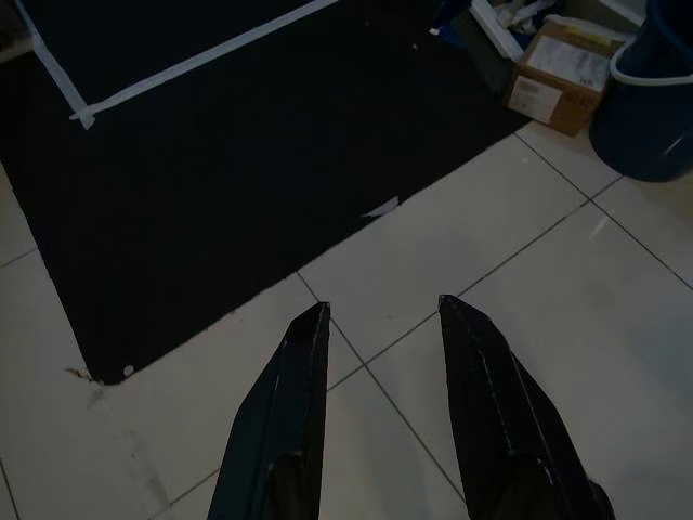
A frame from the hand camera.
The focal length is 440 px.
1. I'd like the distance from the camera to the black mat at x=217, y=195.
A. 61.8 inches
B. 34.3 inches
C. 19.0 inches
B. 34.3 inches
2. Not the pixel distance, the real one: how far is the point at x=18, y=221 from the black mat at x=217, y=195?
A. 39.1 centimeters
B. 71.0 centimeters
A. 39.1 centimeters
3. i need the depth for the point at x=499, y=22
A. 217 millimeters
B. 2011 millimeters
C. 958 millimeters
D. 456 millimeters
C. 958 millimeters
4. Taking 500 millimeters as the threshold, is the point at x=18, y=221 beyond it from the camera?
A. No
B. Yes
B. Yes
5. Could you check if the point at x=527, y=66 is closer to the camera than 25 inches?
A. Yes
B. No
B. No
